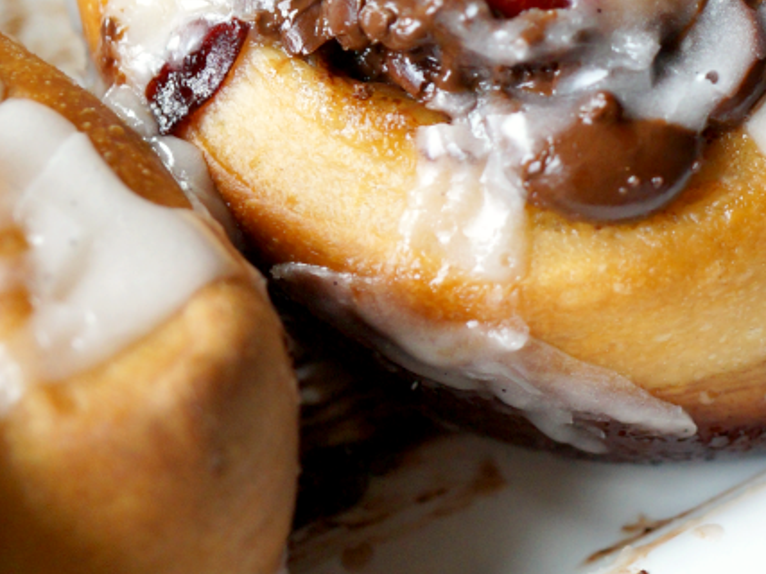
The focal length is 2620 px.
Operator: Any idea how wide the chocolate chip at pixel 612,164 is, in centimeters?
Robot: Approximately 1.1 cm
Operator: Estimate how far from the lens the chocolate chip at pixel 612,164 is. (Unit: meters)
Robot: Approximately 0.156 m
